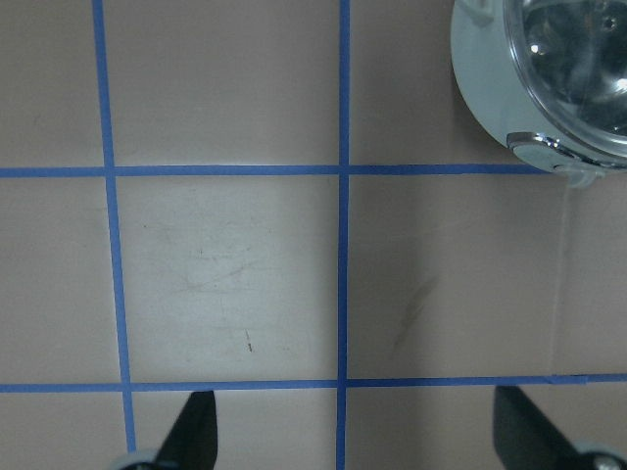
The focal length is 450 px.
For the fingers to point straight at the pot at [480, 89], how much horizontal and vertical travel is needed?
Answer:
12.6 cm right / 15.7 cm up.
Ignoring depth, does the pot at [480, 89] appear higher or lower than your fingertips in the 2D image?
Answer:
Higher.
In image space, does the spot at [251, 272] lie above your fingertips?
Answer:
Yes.
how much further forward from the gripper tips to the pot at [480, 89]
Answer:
23.9 cm.
